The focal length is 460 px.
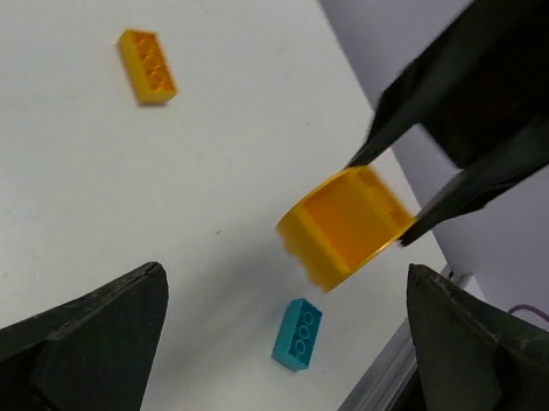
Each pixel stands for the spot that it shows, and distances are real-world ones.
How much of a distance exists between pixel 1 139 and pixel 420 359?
33.4 cm

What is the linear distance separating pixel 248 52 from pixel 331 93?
6.25 inches

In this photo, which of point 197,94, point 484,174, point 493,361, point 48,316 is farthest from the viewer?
point 197,94

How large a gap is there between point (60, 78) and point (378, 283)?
43.3cm

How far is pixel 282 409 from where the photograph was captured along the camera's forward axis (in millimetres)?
427

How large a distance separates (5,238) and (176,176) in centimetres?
15.7

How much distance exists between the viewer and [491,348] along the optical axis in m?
0.078

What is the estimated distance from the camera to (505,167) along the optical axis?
0.186 m

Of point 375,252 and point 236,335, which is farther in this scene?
point 236,335

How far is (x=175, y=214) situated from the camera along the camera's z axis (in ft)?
1.384

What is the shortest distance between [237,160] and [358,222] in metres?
0.347

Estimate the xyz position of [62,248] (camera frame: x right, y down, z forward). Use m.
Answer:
(-0.156, 0.032, 0.343)

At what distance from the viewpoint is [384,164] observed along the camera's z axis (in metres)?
0.725

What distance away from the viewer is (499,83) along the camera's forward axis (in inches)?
8.31

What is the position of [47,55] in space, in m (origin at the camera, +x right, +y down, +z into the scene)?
(-0.186, -0.123, 0.389)

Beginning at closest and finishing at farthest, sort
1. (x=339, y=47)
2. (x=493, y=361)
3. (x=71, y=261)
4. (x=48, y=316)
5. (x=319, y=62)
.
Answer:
1. (x=493, y=361)
2. (x=48, y=316)
3. (x=71, y=261)
4. (x=319, y=62)
5. (x=339, y=47)

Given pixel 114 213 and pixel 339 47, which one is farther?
pixel 339 47

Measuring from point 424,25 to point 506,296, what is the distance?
48.6 cm

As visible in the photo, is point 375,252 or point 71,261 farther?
point 71,261

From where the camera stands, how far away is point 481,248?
0.781m

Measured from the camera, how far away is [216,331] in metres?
0.408

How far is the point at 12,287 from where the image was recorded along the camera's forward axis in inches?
12.31

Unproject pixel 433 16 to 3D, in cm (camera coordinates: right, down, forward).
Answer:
(25.1, -29.8, 71.6)
